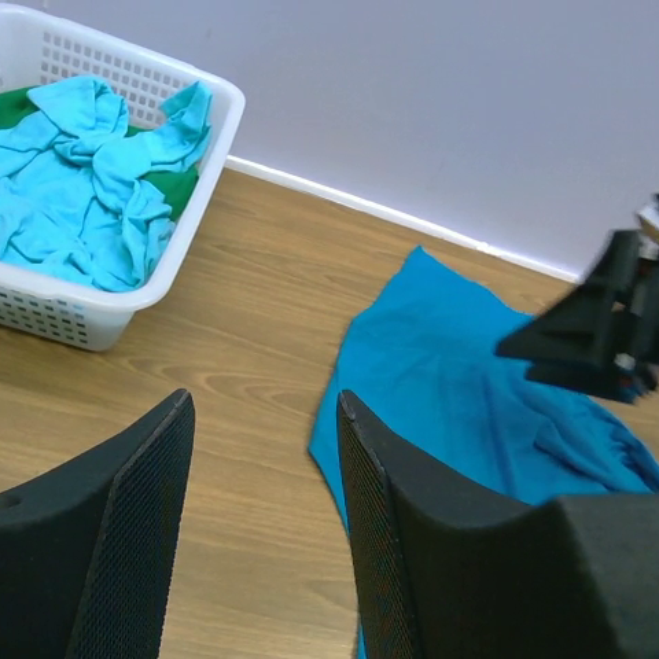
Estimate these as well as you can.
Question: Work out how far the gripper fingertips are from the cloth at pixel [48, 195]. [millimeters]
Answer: 409

